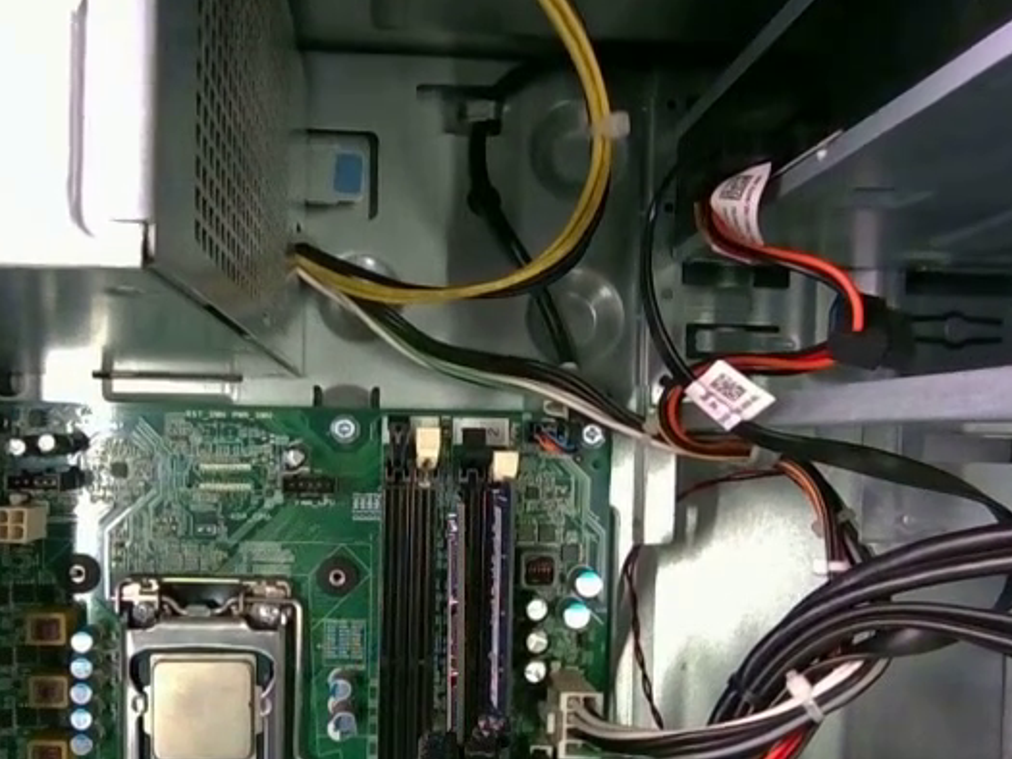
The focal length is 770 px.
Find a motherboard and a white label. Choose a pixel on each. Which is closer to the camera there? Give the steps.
Motherboard: at (110, 636), depth ≈ 22.1 cm
White label: at (727, 395), depth ≈ 15.3 cm
Comparison: 15.3 < 22.1
Closer: white label
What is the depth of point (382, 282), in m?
0.199
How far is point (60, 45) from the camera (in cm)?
7.9
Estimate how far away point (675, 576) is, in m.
0.244
